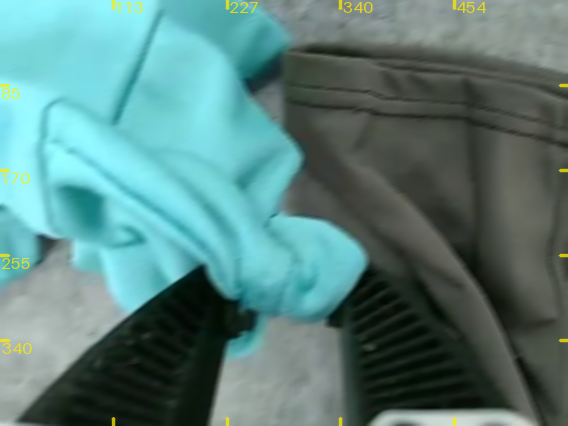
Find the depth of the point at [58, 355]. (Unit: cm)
24.9 centimetres
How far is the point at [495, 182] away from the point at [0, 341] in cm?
21.9 centimetres
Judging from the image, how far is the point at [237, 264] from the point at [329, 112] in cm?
10.9 centimetres
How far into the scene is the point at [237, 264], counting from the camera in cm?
12.0 centimetres
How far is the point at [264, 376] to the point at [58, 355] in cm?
9.2 centimetres
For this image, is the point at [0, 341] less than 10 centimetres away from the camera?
no
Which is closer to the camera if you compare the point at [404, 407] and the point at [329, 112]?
the point at [404, 407]
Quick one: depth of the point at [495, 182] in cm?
22.1 centimetres
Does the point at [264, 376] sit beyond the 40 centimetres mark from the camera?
no
